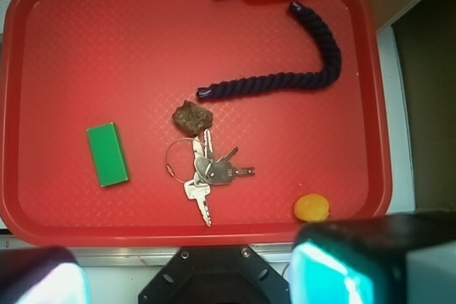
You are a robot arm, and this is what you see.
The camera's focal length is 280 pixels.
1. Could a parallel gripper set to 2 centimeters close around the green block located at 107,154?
no
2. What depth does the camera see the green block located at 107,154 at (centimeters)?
~29.7 centimeters
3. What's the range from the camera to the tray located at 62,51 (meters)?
~0.313 meters
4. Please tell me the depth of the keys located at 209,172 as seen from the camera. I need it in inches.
~11.8 inches
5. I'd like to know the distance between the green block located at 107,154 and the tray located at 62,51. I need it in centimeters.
~13.4 centimeters
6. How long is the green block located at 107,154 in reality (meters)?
~0.066 meters
